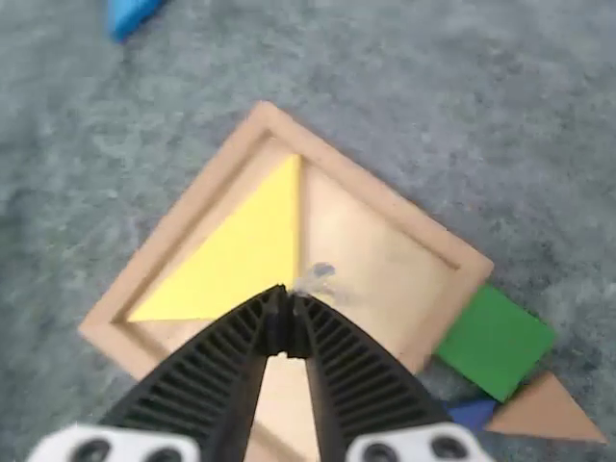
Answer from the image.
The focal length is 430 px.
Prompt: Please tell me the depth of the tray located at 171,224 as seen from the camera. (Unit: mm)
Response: ~196 mm.

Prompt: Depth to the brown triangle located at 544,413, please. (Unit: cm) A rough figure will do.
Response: ~17 cm.

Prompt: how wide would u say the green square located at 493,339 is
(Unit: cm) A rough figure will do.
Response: ~3 cm.

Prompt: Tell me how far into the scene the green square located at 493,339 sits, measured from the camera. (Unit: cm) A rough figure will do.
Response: ~18 cm.

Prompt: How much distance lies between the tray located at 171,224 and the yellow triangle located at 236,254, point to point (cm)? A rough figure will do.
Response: ~3 cm.

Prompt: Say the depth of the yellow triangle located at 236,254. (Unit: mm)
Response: ~194 mm.

